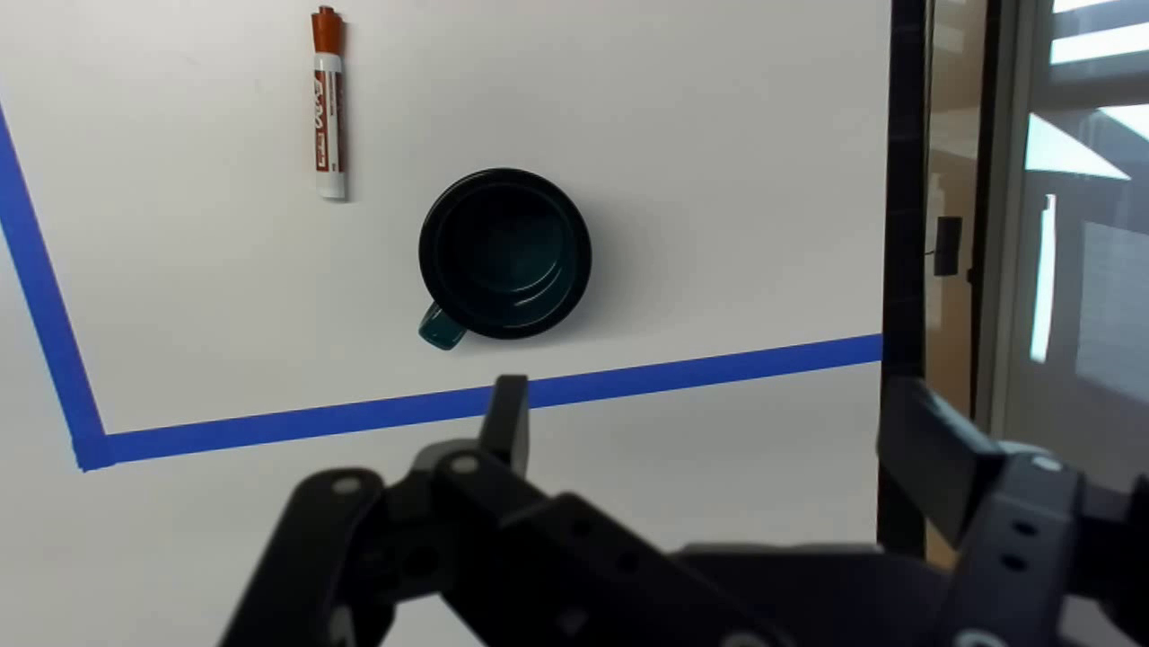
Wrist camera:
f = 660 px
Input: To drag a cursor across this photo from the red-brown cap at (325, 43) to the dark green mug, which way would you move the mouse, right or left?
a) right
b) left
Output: a
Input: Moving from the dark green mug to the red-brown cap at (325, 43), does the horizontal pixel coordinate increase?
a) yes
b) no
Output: b
